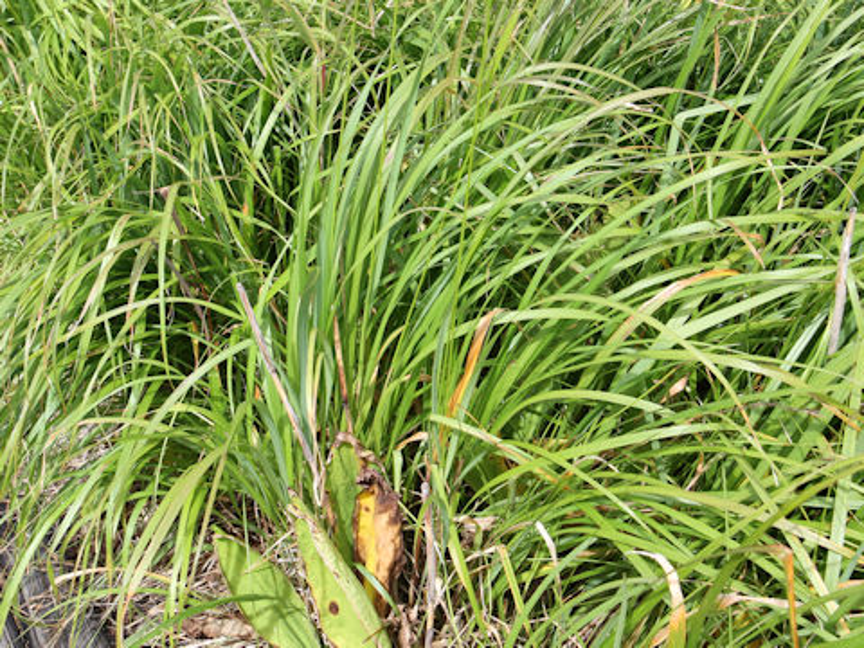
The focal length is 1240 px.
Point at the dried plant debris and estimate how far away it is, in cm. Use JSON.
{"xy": [378, 535], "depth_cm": 94.1}
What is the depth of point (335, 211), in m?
0.957
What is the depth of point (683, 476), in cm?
97.5
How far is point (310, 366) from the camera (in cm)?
90.4
